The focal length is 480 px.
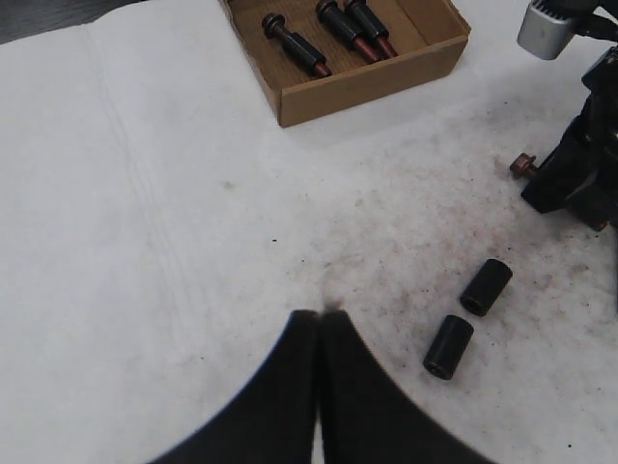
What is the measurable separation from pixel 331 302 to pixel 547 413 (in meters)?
0.137

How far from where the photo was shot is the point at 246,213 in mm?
325

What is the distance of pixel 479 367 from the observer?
285 mm

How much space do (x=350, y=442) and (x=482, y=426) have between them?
0.243 metres

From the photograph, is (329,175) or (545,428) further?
(329,175)

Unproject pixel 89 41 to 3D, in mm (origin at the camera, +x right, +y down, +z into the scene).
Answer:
(-178, -137, 389)

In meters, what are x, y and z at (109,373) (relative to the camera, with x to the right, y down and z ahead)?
(-0.114, 0.093, 0.275)

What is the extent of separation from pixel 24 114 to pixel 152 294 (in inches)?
6.92

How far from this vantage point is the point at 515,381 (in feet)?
0.928

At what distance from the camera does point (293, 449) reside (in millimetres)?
63

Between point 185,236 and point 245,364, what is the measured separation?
0.304ft

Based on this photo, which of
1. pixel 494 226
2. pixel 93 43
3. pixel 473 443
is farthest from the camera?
pixel 93 43

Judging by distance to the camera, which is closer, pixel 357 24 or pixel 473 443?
pixel 473 443

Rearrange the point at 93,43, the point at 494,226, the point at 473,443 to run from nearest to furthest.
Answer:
the point at 473,443, the point at 494,226, the point at 93,43

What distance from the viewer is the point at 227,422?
70 mm

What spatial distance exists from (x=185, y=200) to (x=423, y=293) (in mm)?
170

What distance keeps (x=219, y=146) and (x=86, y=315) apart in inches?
5.62

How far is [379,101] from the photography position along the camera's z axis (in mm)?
375

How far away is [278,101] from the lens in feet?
1.097

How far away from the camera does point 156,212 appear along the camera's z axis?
12.68 inches

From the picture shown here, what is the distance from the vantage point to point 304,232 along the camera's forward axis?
32.0cm

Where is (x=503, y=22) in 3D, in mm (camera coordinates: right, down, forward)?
(170, -165, 421)
